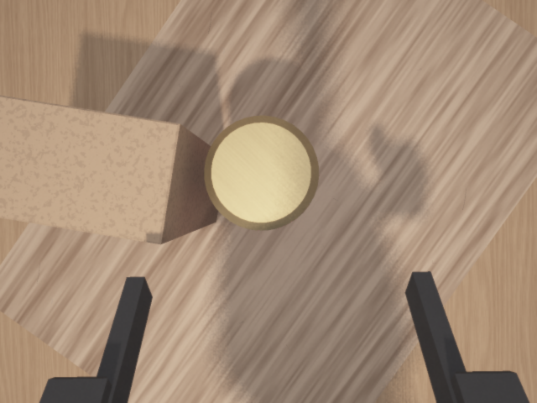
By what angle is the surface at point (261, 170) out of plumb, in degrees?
90 deg
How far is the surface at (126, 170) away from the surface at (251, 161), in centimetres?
5.4 cm
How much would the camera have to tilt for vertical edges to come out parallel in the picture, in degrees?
88 deg
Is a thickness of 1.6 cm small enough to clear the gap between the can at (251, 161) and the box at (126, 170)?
no
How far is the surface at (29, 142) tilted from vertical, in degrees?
90 deg
